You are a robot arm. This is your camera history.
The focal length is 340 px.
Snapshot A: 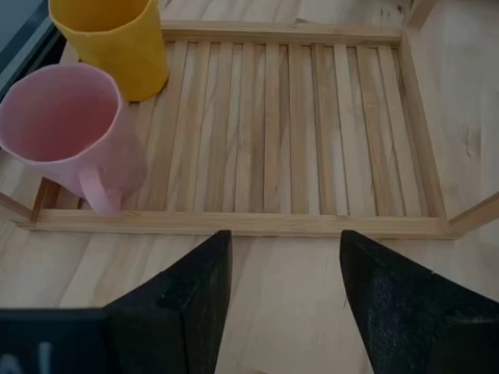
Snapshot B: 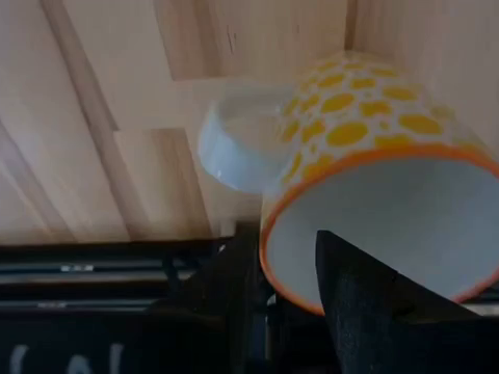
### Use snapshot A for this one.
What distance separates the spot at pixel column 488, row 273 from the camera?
Roughly 29 cm.

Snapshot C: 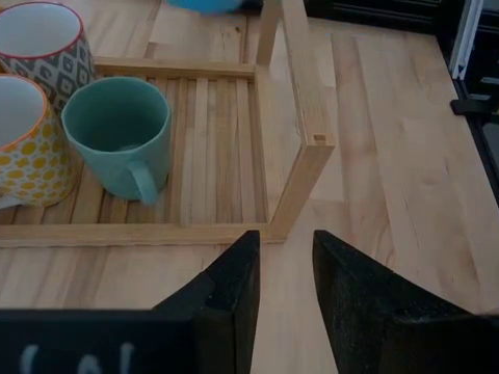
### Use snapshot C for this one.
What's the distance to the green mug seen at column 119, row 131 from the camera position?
36 cm.

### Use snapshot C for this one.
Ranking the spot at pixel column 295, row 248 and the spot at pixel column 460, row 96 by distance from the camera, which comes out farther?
The spot at pixel column 460, row 96 sits farther back.

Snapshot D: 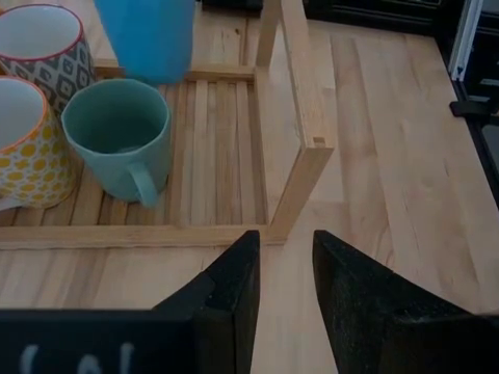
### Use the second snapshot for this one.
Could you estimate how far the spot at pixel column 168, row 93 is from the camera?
Around 19 cm.

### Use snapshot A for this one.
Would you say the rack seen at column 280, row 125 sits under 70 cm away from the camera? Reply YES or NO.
YES.

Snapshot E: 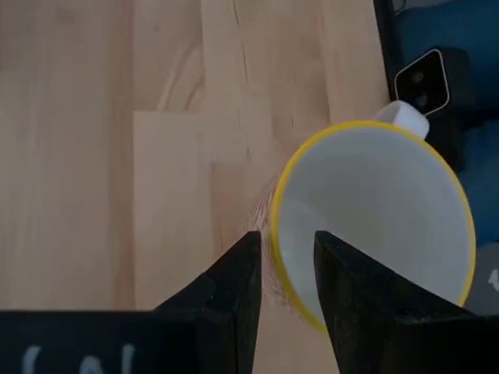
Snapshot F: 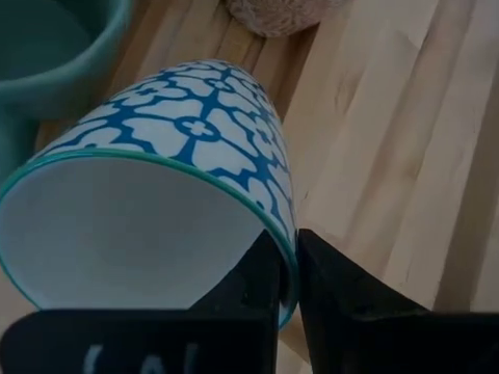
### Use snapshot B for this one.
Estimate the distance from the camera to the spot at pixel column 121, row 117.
21 cm, roughly.

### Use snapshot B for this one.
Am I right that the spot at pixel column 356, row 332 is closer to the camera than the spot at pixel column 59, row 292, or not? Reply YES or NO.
YES.

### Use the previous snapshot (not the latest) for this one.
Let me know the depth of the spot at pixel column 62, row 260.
19 cm from the camera.

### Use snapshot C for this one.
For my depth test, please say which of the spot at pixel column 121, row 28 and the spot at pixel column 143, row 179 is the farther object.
That's the spot at pixel column 121, row 28.

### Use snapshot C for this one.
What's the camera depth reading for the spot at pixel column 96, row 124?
33 cm.

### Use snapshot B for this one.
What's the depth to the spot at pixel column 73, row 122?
Its depth is about 21 cm.

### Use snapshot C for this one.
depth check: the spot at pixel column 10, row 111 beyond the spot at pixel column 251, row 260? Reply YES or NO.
YES.

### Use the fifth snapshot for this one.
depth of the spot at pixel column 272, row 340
Roughly 21 cm from the viewpoint.

